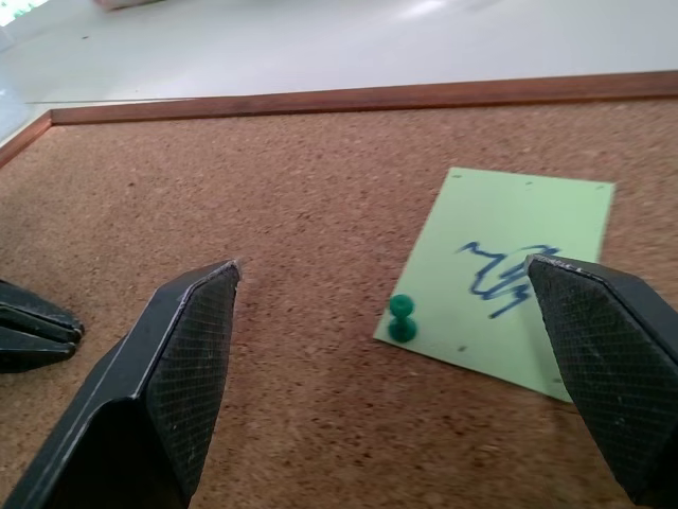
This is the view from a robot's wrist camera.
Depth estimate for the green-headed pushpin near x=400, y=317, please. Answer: I'd say 10.7 centimetres.
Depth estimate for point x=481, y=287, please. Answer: I'd say 11.8 centimetres.
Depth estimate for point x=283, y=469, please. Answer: I'd say 9.8 centimetres.
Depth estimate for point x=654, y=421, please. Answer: I'd say 6.2 centimetres.
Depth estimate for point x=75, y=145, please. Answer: I'd say 24.9 centimetres.
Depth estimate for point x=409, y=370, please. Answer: I'd say 10.7 centimetres.
